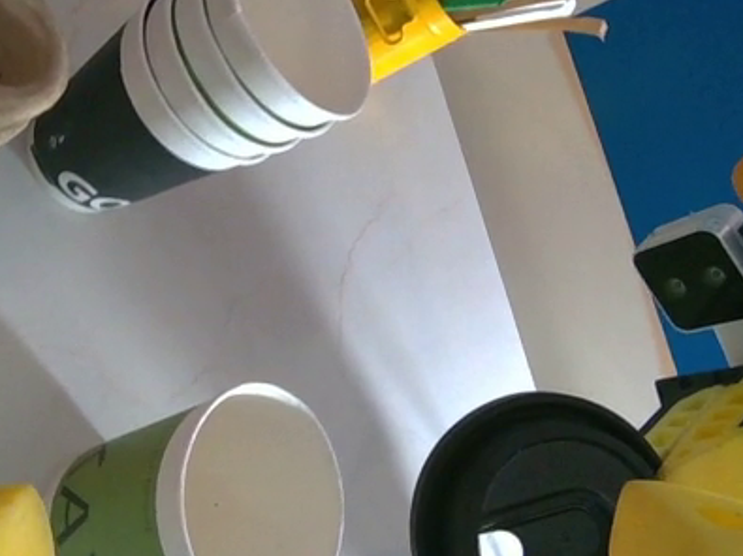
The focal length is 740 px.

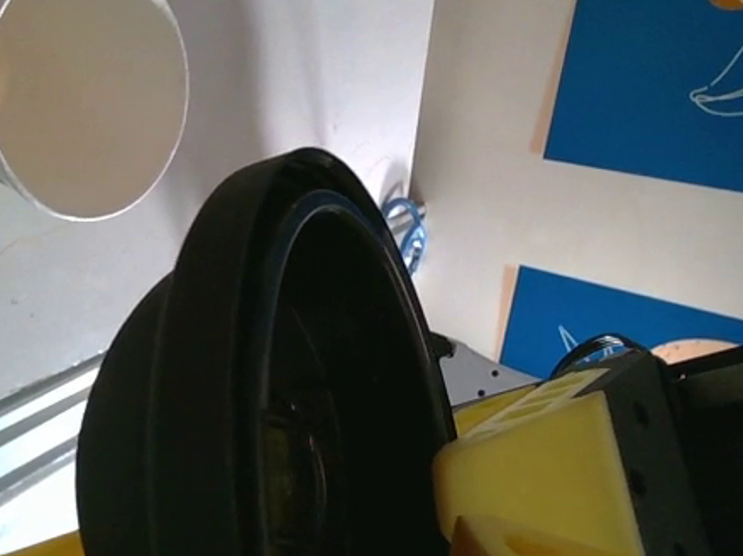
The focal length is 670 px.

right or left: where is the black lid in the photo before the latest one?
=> Right
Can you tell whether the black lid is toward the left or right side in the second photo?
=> Left
